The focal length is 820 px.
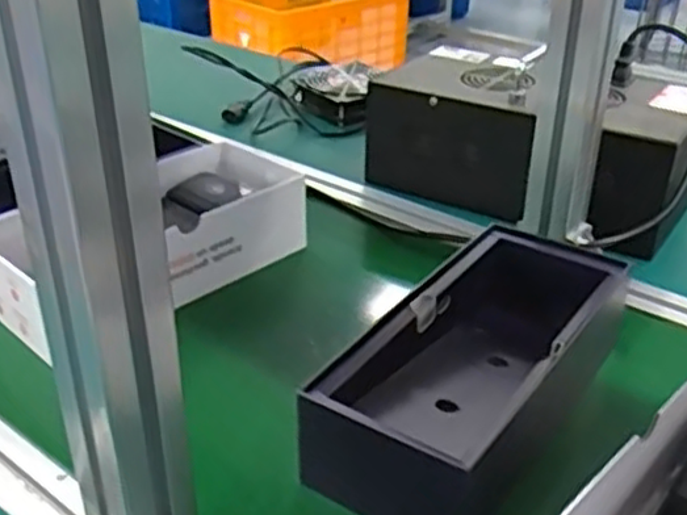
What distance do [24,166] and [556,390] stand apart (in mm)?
336

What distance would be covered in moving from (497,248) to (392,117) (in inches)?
9.97

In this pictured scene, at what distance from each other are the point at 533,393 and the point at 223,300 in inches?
11.90

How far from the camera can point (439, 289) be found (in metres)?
0.583

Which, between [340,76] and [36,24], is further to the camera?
[340,76]

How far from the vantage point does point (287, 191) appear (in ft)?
2.357

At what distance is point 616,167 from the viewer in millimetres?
700

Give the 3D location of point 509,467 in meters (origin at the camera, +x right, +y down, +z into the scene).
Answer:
(0.094, 0.119, 0.469)

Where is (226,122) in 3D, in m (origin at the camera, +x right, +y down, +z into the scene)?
(-0.148, -0.170, 1.036)

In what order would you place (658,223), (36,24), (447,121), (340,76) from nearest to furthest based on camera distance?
(36,24)
(658,223)
(447,121)
(340,76)

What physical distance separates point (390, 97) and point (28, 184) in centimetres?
56.3

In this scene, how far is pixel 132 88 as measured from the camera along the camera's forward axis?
0.300m

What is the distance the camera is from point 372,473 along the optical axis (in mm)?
481

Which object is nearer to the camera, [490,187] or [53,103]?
[53,103]

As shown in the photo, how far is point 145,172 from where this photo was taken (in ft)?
1.064

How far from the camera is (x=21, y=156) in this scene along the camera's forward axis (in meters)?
0.299

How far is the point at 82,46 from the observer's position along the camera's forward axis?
0.903ft

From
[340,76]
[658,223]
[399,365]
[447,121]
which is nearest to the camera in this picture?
[399,365]

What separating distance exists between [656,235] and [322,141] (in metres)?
0.435

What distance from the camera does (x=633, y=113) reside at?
0.772 m

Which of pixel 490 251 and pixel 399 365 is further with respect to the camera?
pixel 490 251

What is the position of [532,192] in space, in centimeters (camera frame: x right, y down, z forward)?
(15.7, -5.4, 69.0)

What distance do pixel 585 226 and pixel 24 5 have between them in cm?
54.1
